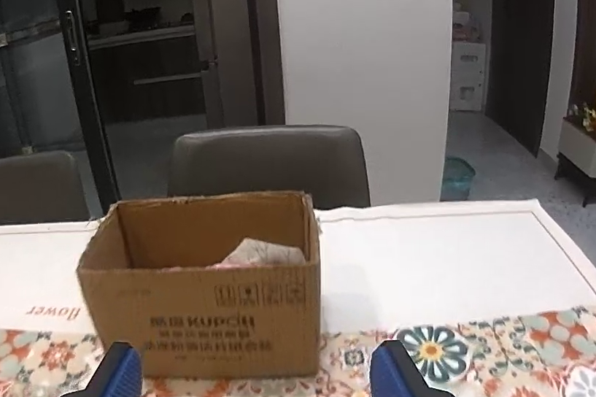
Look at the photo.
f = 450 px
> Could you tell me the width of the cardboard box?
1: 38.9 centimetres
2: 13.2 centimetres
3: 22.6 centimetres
3
